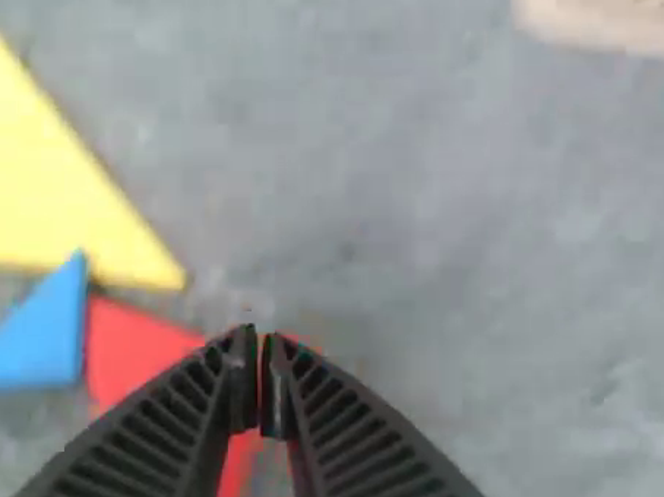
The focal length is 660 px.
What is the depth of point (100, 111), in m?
0.21
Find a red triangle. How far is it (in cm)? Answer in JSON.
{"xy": [117, 325], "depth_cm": 17.6}
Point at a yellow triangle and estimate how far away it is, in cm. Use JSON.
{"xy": [27, 198], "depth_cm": 18.3}
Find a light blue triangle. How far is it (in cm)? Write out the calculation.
Position in the image: (32, 351)
Opposite edges: (10, 315), (74, 384)
Size in pixels = sqrt((74 - 10)^2 + (384 - 315)^2) = 94 px
Actual size: about 2.3 cm
Distance from the camera = focal length * actual size / size in pixels = 660 * 2.3 / 94 = 16.1 cm
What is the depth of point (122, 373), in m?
0.17
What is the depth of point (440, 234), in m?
0.23
